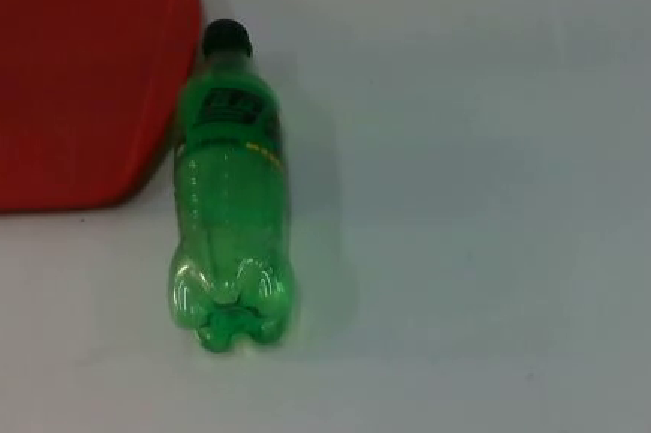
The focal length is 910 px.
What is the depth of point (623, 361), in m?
0.47
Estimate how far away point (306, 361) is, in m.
0.47
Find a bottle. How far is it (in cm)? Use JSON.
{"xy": [230, 279], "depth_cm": 44.7}
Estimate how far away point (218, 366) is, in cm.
47.0
